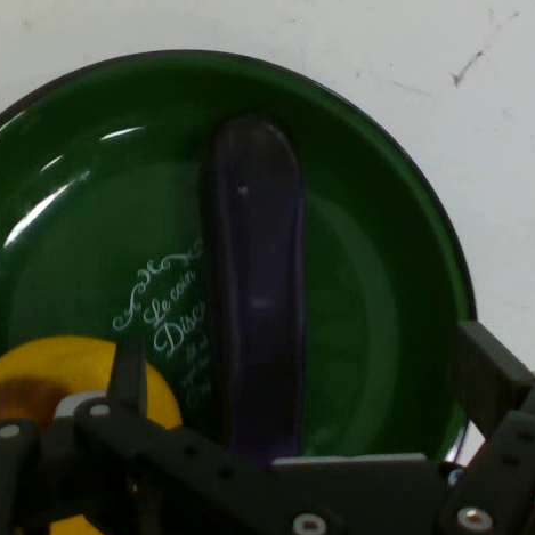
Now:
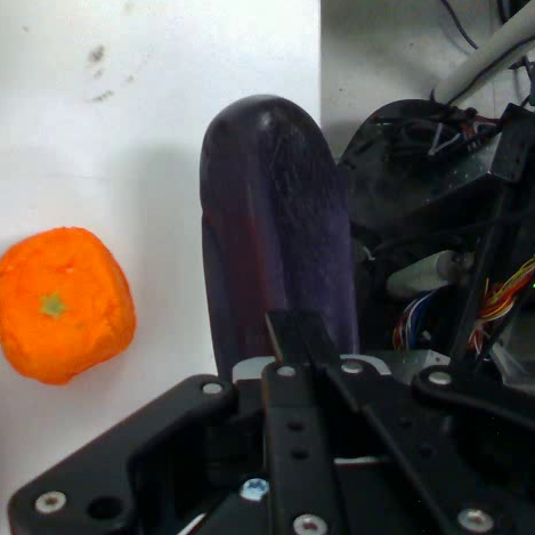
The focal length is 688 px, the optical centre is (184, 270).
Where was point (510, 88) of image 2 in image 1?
out of view
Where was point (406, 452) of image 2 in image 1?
on the gripper
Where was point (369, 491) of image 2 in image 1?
on the gripper
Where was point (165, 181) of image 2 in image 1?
out of view
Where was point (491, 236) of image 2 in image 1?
out of view
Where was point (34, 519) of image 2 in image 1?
on the gripper
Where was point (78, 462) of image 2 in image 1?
on the gripper
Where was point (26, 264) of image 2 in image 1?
out of view
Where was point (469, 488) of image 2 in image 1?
on the gripper
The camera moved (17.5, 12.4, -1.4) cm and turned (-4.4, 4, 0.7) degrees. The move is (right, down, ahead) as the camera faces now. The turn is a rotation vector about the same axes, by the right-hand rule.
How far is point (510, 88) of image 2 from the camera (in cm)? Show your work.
Same point in image 1: out of view, so can't triangulate
Estimated depth ≈ 101.2 cm
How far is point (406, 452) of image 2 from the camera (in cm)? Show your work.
Same point in image 1: it moves with the camera, so can't triangulate
Estimated depth ≈ 11.3 cm
